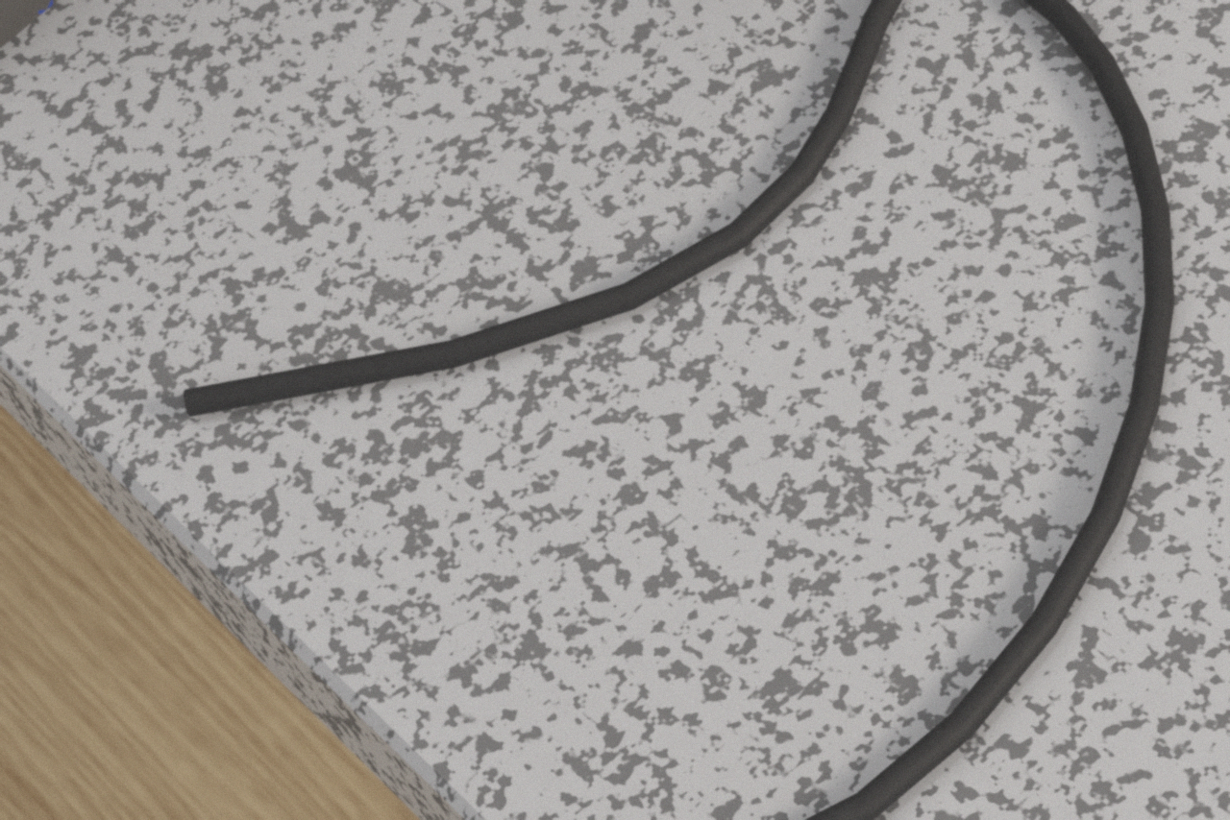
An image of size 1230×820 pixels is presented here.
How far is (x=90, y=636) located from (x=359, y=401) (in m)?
1.000

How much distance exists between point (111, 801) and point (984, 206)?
0.986m

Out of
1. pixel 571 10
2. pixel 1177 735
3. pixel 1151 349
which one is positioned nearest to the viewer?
pixel 1177 735

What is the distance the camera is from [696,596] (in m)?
0.665

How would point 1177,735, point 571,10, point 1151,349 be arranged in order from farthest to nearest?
point 571,10
point 1151,349
point 1177,735

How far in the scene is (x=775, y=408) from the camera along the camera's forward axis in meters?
0.686

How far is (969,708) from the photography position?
0.633 metres

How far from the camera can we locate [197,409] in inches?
27.92

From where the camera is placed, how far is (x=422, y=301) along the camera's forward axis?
0.718 meters

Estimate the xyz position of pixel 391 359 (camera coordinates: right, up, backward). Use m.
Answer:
(-0.040, 0.009, -0.704)

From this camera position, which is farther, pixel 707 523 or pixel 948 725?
pixel 707 523

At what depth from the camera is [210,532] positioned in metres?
0.695

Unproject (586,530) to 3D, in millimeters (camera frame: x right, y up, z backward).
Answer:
(-5, -21, -678)

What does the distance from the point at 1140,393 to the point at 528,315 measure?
0.369 feet

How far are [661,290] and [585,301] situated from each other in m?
0.014

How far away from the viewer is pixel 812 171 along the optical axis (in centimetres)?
71.3

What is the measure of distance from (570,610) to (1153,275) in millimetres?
117

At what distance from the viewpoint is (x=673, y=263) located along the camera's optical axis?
70.4 cm

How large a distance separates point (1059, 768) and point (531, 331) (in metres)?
0.134

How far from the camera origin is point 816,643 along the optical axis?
0.654 m

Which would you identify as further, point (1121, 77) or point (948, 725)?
point (1121, 77)

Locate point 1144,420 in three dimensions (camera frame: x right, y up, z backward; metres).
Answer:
(0.089, -0.002, -0.662)
